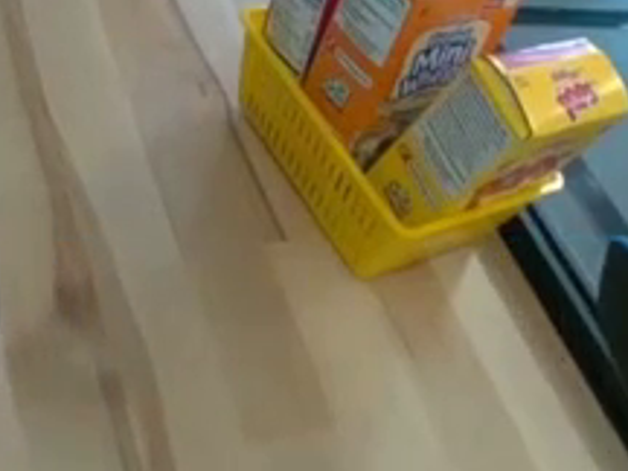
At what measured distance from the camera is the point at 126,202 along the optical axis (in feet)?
1.469

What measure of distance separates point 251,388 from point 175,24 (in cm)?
23.3

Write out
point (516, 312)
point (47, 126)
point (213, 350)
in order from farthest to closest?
1. point (516, 312)
2. point (47, 126)
3. point (213, 350)

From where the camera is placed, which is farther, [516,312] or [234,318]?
[516,312]

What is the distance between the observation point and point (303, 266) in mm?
463

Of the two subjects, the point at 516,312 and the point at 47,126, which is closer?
the point at 47,126

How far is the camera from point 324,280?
1.513ft

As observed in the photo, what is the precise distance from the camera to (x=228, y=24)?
0.557m

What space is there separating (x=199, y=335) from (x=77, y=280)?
0.058 metres

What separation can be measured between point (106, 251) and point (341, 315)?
0.372ft

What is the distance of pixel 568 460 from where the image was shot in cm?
44.8

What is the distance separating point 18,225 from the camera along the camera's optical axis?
1.368ft

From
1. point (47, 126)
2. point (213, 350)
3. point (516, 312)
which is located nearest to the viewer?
point (213, 350)

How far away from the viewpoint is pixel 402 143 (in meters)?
0.437

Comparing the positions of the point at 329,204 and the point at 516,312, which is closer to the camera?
the point at 329,204

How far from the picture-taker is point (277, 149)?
0.491 meters

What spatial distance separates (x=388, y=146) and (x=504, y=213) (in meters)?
0.065

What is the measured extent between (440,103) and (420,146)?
0.083 feet

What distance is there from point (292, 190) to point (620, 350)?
0.385m

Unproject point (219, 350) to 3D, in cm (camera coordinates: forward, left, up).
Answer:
(41.7, 4.2, -4.9)

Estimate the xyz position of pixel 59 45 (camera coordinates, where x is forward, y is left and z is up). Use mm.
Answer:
(496, 138, 103)

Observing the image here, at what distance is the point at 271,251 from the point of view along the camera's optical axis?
0.461 metres

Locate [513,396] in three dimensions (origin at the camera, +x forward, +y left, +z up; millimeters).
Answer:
(460, -91, -73)
